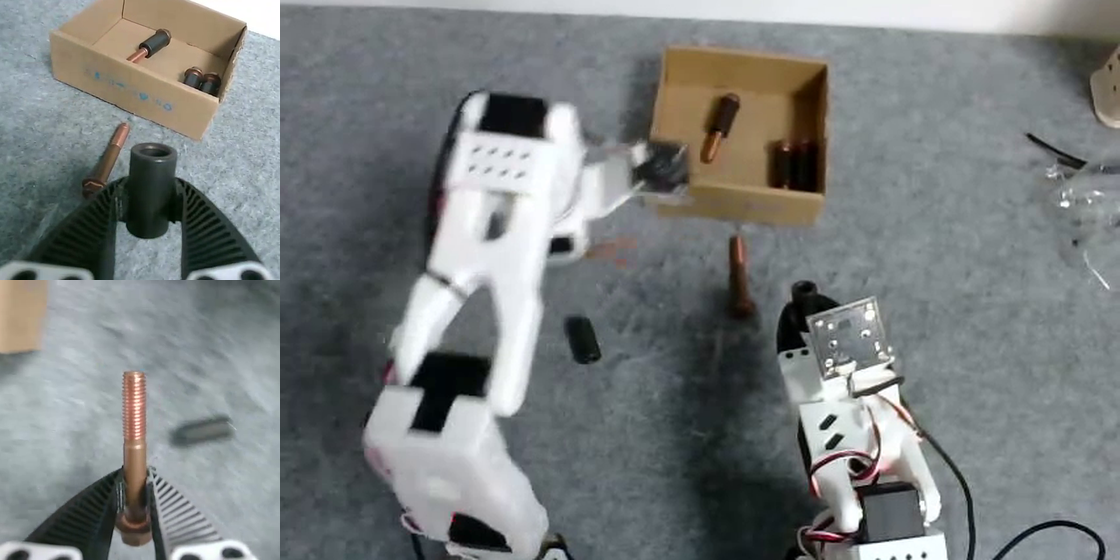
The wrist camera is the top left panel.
Operator: The spare bolt near (106, 162) — depth?
A) 21.1 cm
B) 37.5 cm
Robot: A)
Operator: I'd like to know the width of the black sleeve near (153, 168).
A) 4.4 cm
B) 9.3 cm
C) 2.0 cm
D) 19.8 cm
Robot: C)
Operator: How long is the black sleeve near (153, 168) please?
A) 11.6 cm
B) 5.8 cm
C) 8.2 cm
D) 4.1 cm
Robot: D)
Operator: How much distance lies between the cardboard box near (132, 88) and the spare bolt near (106, 162), point to point?
A) 13.8 cm
B) 6.8 cm
Robot: B)
